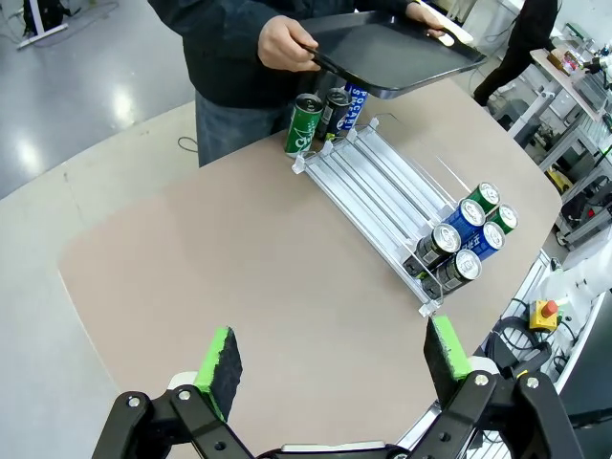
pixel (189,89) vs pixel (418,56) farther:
pixel (189,89)
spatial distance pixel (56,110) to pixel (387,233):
208.6 cm
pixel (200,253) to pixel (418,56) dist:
53.1 cm
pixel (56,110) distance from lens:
163.5 cm
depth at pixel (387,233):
64.7 cm
